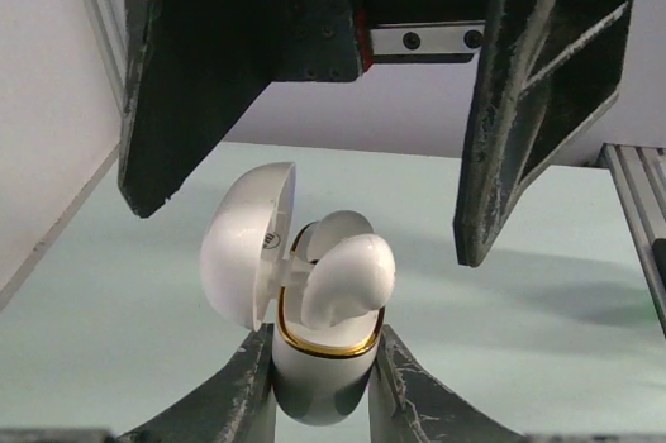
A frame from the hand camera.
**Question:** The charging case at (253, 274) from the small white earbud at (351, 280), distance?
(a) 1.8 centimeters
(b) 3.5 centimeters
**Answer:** a

